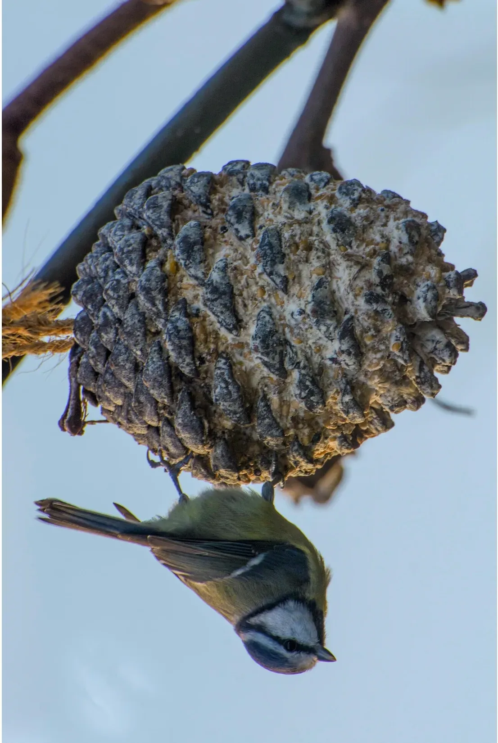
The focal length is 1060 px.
Let me know the depth of the suet filled pine cone at [263, 318]. (in inches)
13 in
Let me know the depth of the blue tit at [233, 566]. (in inches)
15 in
Let me know the depth of pixel [347, 202]. (in inches)
13 in
